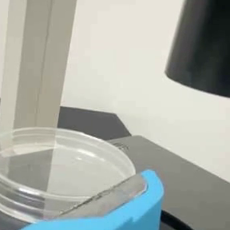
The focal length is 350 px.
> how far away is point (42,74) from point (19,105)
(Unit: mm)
~26 mm.
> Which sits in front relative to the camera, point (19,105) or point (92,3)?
Point (19,105).
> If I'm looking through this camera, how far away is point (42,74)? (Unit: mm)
~234 mm.
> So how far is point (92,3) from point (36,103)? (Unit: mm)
~358 mm.
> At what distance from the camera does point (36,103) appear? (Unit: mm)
~239 mm.
